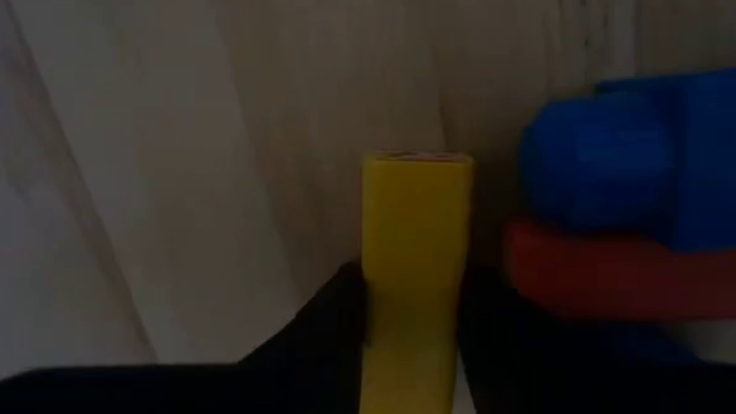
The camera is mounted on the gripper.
Comparing point (4,180) and the red block at (639,274), the more distant object is point (4,180).
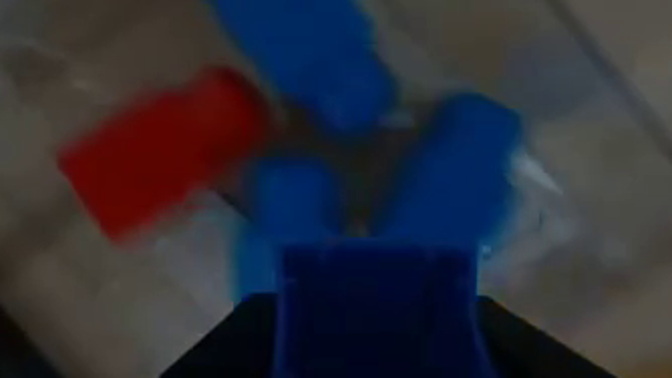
Comparing point (135,342) and point (461,181), the more distant object is point (135,342).
